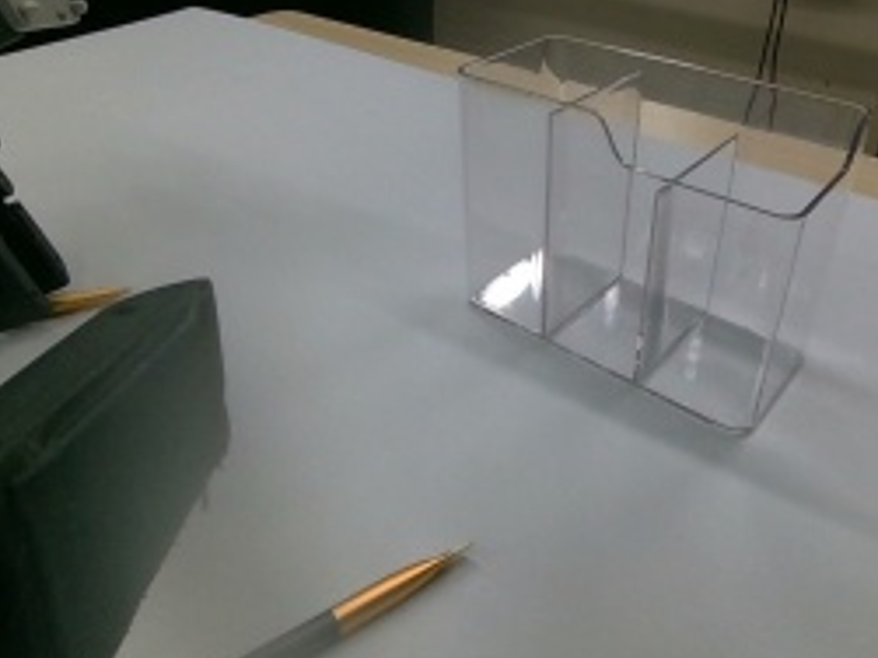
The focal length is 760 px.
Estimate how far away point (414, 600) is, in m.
0.206
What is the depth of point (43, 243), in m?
0.314
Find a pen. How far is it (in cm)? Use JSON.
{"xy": [348, 617], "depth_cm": 19.6}
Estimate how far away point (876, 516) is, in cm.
23.0
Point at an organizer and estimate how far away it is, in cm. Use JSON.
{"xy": [648, 131], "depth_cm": 29.6}
